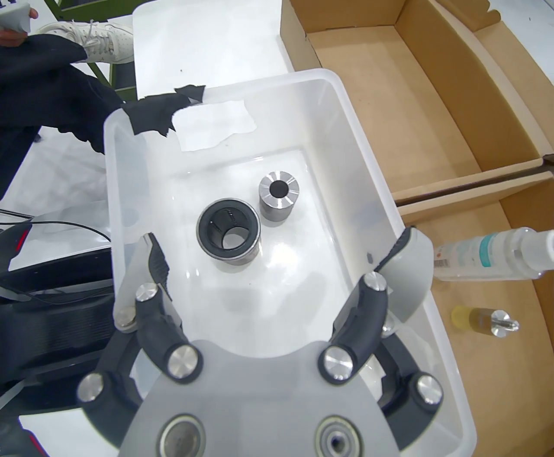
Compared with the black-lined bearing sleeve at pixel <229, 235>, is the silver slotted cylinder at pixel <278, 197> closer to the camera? yes
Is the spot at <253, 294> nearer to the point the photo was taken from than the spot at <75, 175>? yes
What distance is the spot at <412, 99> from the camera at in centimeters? 28.2 cm from the camera.
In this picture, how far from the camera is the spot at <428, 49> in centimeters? It's about 28.1 cm away.
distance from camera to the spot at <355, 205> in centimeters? The spot at <355, 205> sits about 18.1 cm away.
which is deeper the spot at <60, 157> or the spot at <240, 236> The spot at <60, 157>, I'd say.
